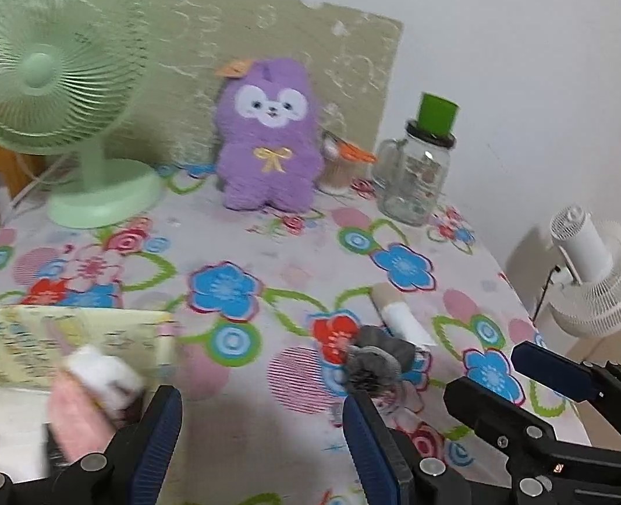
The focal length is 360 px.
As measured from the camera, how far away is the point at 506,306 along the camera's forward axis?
412 millimetres

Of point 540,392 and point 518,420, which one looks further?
point 540,392

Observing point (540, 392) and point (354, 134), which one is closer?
point (540, 392)

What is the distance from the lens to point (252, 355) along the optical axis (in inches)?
11.15

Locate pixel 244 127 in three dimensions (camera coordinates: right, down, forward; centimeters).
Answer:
(-7.7, -15.7, 42.4)

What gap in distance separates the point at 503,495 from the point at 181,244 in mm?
377

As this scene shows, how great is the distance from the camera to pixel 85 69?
0.244 meters

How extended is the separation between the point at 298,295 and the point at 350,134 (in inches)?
12.81

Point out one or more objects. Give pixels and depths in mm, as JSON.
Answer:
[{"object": "white packet", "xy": [105, 375], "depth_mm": 154}, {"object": "white-wrapped roll", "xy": [400, 317], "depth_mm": 329}, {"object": "yellow fabric box", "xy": [23, 419], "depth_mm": 159}, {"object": "green fan", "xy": [52, 81], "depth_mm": 231}]

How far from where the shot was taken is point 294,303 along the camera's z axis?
1.117 feet

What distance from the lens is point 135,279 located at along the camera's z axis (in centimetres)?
32.4

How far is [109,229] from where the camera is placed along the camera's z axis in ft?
1.247

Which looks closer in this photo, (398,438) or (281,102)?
(398,438)

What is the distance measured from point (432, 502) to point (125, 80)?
370 mm

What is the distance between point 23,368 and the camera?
0.570 feet

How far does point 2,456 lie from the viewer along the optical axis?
131 millimetres

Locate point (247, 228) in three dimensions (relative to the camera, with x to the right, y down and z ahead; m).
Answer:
(-0.075, -0.030, 0.426)

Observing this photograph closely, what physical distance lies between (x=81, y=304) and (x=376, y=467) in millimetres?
311
